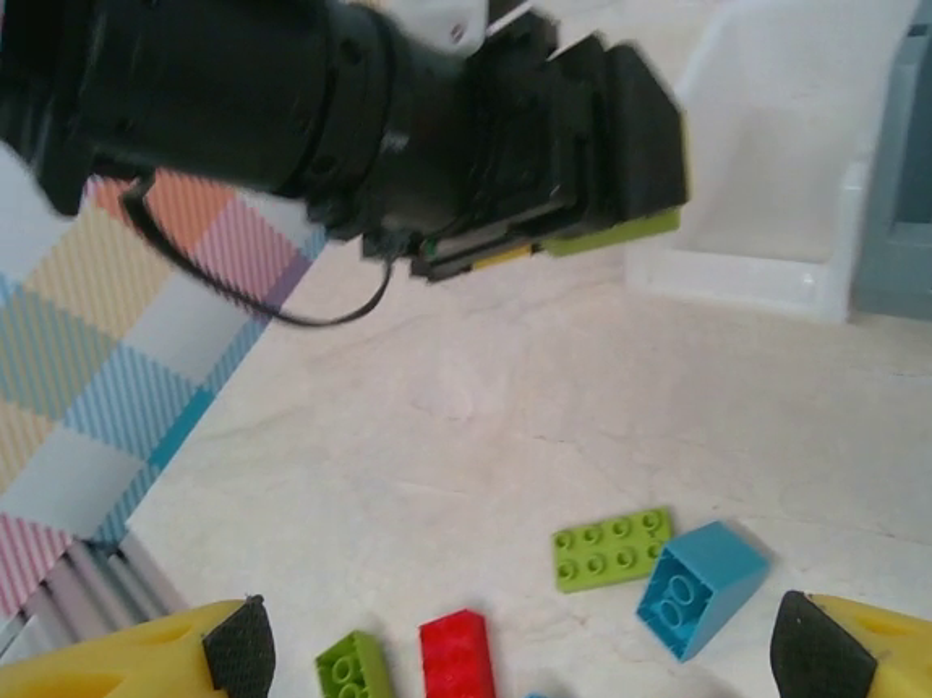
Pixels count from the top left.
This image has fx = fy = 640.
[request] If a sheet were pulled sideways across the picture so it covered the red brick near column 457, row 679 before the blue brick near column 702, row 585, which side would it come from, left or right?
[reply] left
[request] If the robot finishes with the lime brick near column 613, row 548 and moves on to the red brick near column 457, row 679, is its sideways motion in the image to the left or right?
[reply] left
